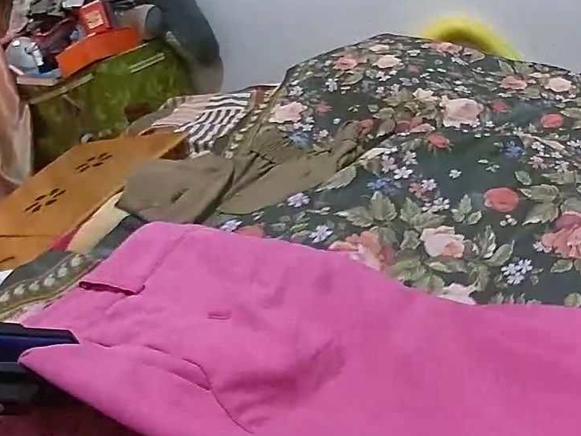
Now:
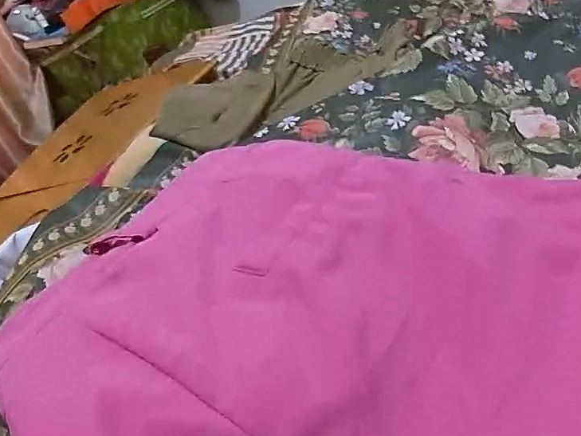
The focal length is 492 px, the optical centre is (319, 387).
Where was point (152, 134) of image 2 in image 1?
[118, 205]
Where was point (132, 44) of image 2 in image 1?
[116, 97]
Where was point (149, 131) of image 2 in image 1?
[115, 201]
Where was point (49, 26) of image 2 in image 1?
[43, 65]
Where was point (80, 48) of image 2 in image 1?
[68, 92]
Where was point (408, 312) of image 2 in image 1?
[281, 412]
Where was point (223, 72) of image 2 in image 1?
[194, 143]
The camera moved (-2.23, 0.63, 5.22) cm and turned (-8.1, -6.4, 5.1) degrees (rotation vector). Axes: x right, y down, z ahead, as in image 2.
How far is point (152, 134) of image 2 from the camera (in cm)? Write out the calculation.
In image 1: (118, 205)
Lens distortion: too large to triangulate
Depth ≈ 46.6 cm
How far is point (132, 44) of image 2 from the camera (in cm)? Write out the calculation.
In image 1: (116, 97)
Lens distortion: too large to triangulate
Depth ≈ 116.3 cm
